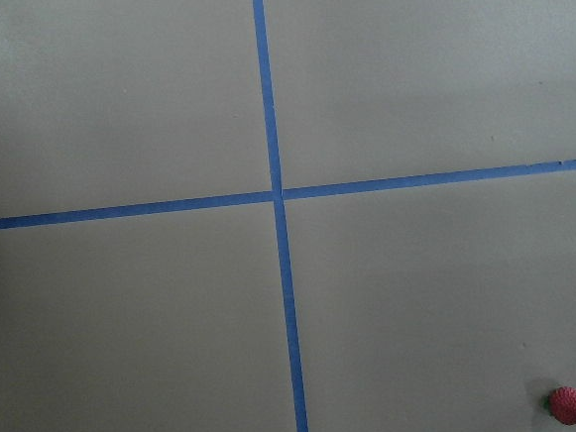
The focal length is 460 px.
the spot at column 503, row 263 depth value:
42 cm
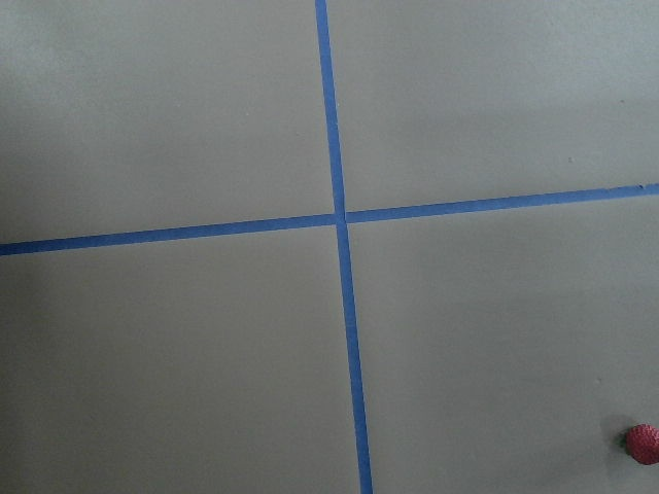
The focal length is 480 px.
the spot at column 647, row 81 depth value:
42 cm
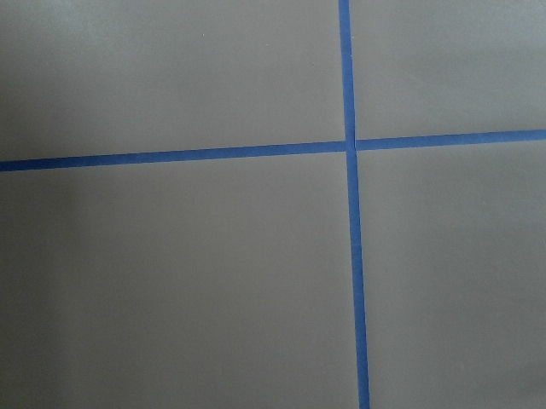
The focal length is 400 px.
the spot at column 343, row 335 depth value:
37 cm
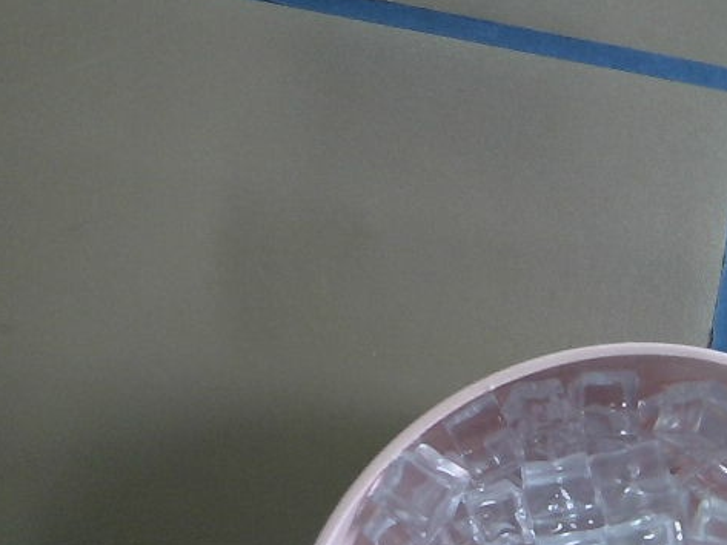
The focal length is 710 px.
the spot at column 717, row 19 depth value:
30 cm
